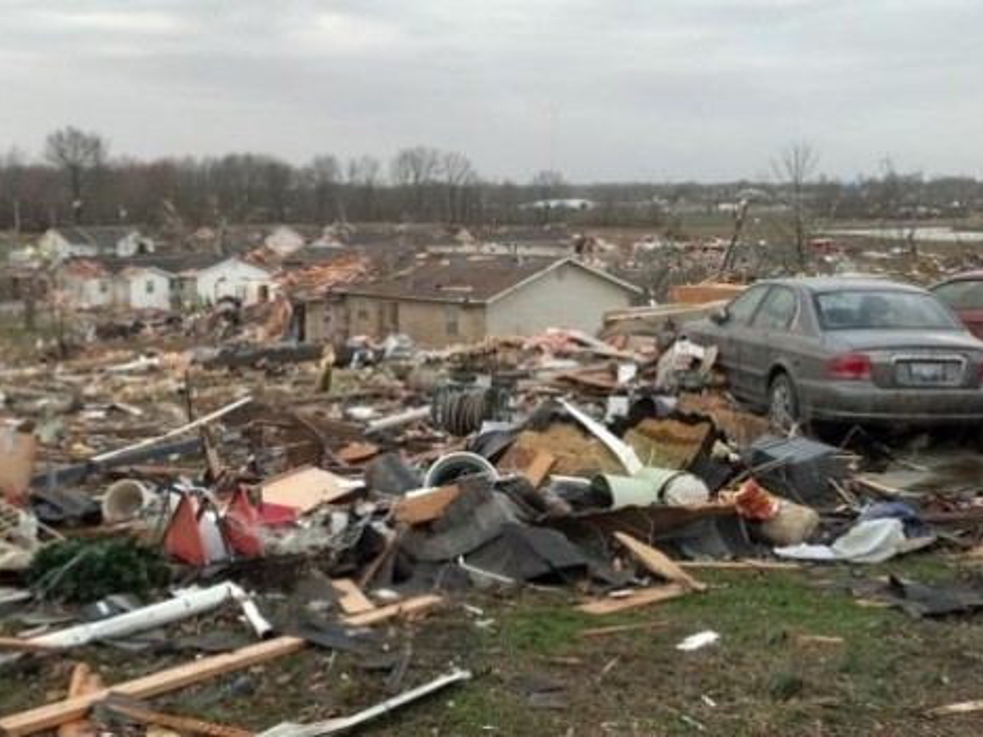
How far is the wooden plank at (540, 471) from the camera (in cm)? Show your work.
Edges: (550, 451), (531, 484)
Real span ~ 29.1 cm
Span in pixels = sqrt((550 - 531)**2 + (484 - 451)**2) = 38 px
Focal length ~ 1230 px
Depth = focal length * real span / span in pixels = 1230 * 29.1 / 38 = 941.9 cm
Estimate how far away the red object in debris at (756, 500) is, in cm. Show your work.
Edges: (737, 489), (774, 516)
Real span ~ 30.7 cm
Span in pixels = sqrt((774 - 737)**2 + (516 - 489)**2) = 46 px
Depth = focal length * real span / span in pixels = 1230 * 30.7 / 46 = 820.9 cm
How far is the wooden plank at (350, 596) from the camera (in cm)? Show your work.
Edges: (335, 579), (363, 612)
Real span ~ 23.5 cm
Span in pixels = sqrt((363 - 335)**2 + (612 - 579)**2) = 43 px
Depth = focal length * real span / span in pixels = 1230 * 23.5 / 43 = 672.2 cm
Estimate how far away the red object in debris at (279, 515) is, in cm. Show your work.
Edges: (259, 513), (298, 519)
Real span ~ 26.7 cm
Span in pixels = sqrt((298 - 259)**2 + (519 - 513)**2) = 39 px
Depth = focal length * real span / span in pixels = 1230 * 26.7 / 39 = 842.1 cm
